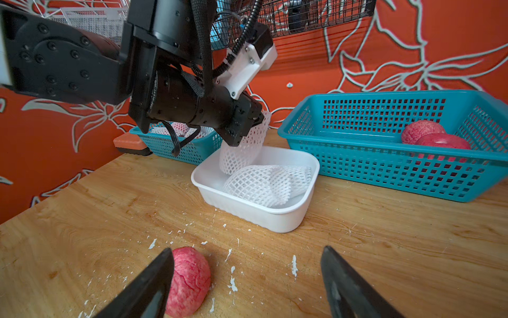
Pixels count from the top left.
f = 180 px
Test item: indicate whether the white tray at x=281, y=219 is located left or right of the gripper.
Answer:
right
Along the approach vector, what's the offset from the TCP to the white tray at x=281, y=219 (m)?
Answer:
0.140 m
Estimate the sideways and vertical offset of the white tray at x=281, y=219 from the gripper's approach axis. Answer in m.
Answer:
right by 0.048 m, then down by 0.115 m
